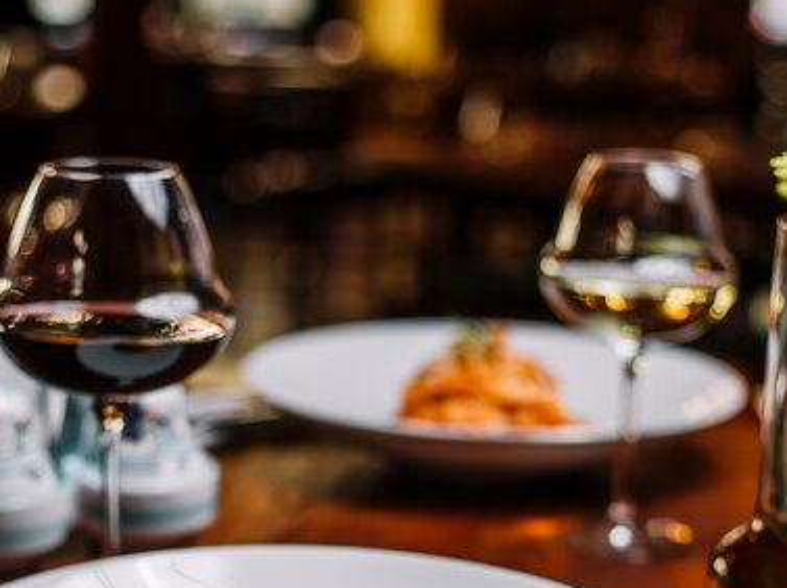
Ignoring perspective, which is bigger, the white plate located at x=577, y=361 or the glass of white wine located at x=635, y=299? It's the white plate.
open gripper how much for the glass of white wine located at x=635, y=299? I'd put it at 0.09 metres.
